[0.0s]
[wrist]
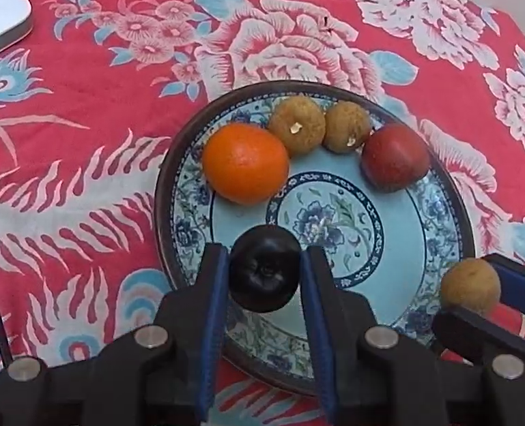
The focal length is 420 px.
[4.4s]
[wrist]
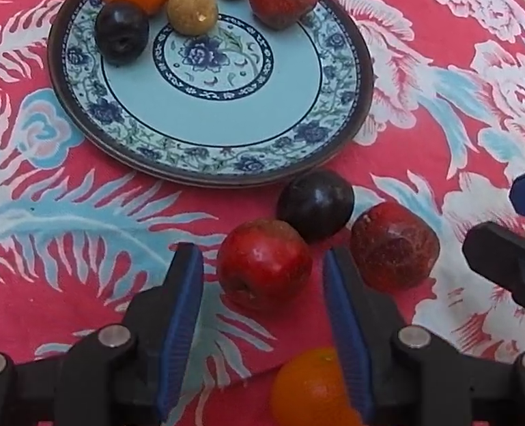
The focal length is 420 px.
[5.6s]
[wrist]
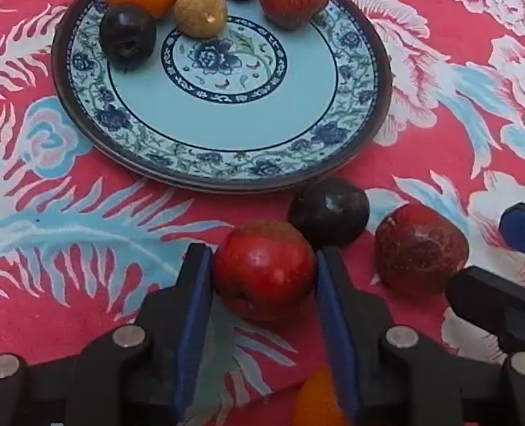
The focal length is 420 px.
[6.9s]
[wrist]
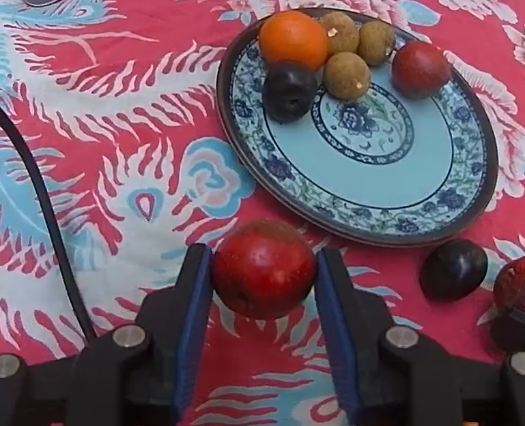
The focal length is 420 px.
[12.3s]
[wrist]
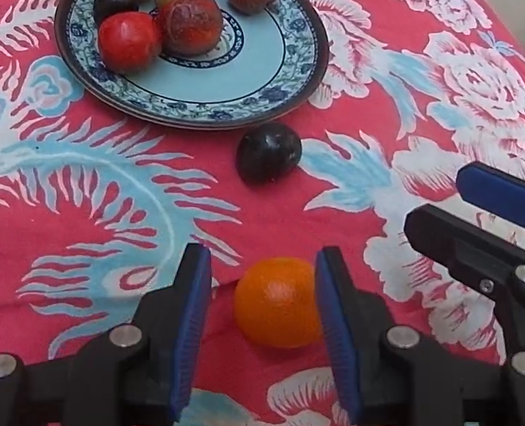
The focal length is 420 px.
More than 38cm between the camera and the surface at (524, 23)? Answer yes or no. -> Yes
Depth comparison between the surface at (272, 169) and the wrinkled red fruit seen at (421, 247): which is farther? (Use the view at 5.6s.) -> The surface at (272, 169)
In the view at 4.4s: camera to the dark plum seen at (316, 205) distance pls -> 14.1cm
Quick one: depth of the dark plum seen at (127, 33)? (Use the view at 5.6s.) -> 14.5cm
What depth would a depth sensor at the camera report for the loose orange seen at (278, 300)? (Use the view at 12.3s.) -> 13.5cm
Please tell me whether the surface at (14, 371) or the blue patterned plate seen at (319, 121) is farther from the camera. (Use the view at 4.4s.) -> The blue patterned plate seen at (319, 121)
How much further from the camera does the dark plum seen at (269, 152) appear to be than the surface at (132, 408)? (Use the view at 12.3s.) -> 9.6cm
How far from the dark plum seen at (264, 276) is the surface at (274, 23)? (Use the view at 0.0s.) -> 17.9cm
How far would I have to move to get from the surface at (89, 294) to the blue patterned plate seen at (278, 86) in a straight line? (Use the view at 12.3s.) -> 13.4cm
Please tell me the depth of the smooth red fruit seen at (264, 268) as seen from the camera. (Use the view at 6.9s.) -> 11.0cm
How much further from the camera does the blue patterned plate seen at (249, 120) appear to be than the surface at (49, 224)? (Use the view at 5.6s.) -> 3.1cm
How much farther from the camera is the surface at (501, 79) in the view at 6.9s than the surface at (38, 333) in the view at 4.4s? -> 13.2cm
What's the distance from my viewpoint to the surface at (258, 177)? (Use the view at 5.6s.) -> 14.5cm
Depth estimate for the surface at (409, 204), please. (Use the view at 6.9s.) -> 18.3cm
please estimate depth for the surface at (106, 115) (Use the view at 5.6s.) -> 14.8cm
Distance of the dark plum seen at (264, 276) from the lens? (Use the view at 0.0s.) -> 12.2cm
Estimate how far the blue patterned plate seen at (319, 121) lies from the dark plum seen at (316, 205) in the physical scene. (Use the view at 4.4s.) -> 5.1cm
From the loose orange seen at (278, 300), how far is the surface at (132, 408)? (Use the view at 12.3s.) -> 7.0cm
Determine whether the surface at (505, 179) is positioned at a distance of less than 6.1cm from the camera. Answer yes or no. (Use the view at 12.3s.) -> No
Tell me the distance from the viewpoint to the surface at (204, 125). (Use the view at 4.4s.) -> 16.6cm
